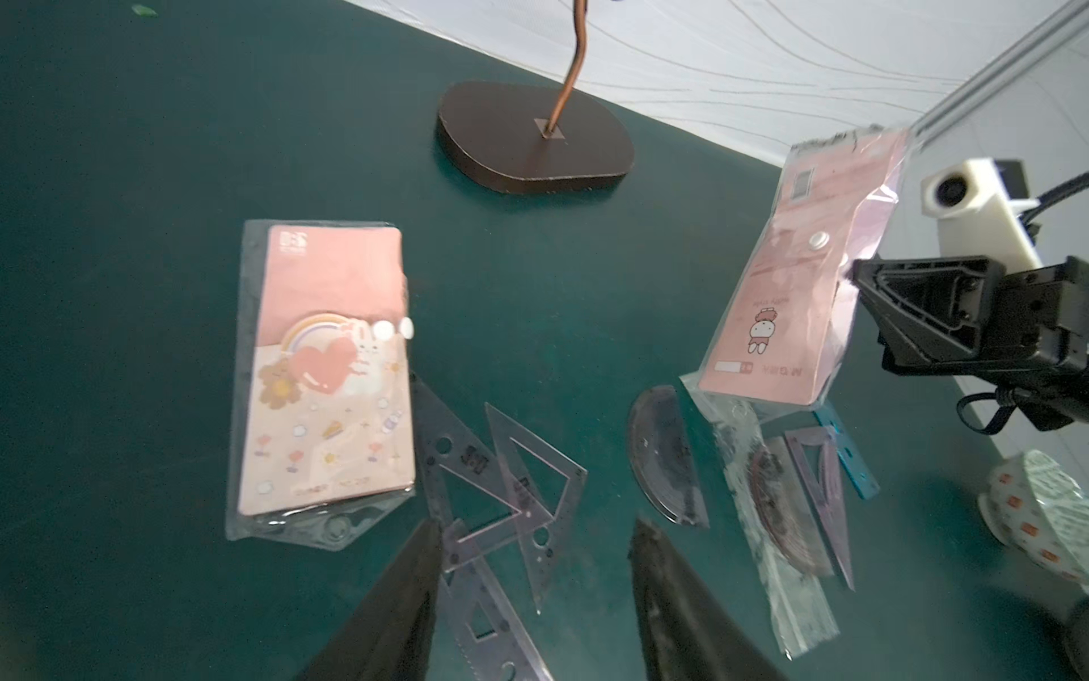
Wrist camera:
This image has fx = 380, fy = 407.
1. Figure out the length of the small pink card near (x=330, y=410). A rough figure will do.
around 158 millimetres
